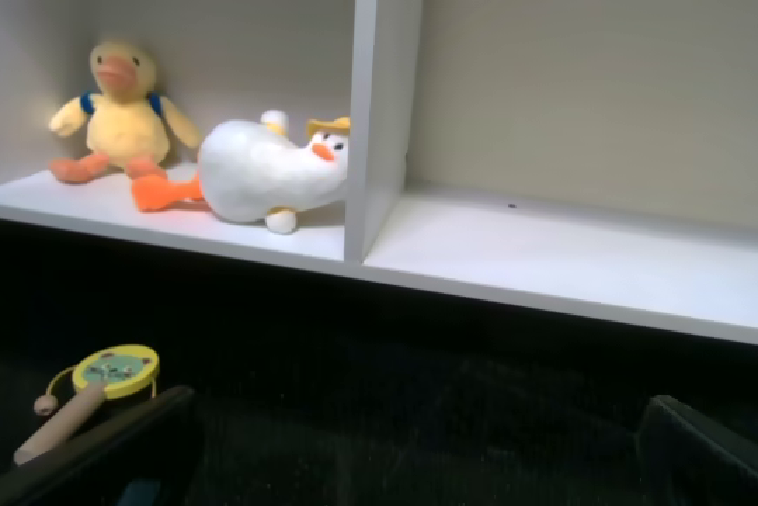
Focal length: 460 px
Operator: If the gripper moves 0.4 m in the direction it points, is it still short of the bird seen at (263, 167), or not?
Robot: no
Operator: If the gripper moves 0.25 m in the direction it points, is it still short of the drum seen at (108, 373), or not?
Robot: no
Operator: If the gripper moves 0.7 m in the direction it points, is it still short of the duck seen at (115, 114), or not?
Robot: no
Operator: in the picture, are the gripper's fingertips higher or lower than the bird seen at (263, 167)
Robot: lower
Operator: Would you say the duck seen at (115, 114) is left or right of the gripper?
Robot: left
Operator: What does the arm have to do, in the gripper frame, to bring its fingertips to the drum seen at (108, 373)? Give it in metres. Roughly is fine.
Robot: left 0.21 m, then down 0.14 m, then forward 0.15 m
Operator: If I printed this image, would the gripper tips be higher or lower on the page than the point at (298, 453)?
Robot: higher
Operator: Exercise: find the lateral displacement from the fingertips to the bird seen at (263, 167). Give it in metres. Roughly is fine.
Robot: left 0.12 m
